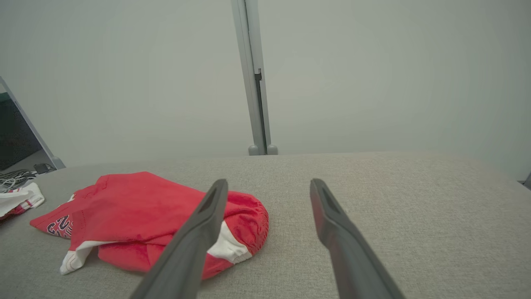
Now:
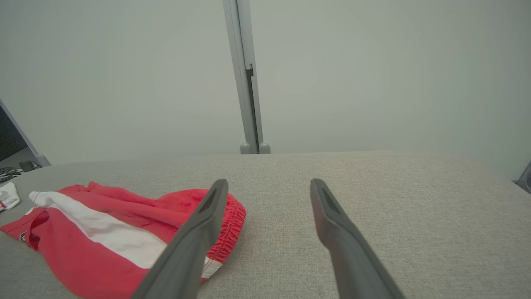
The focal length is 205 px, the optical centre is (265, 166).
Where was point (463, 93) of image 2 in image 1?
[468, 95]
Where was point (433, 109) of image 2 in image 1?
[438, 111]
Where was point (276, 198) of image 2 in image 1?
[288, 196]
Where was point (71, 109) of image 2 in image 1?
[86, 113]
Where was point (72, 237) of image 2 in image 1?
[103, 230]
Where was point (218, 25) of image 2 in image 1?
[227, 32]
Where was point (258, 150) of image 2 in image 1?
[266, 152]
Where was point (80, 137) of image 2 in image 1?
[94, 140]
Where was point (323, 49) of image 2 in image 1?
[330, 54]
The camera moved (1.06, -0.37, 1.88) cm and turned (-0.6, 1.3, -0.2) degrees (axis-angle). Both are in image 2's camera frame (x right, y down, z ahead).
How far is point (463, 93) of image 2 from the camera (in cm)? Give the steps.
Same point in image 1: (468, 95)
Lens distortion: too large to triangulate
Depth ≈ 57.4 cm
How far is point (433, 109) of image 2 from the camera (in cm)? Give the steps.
Same point in image 1: (438, 111)
Lens distortion: too large to triangulate
Depth ≈ 61.2 cm
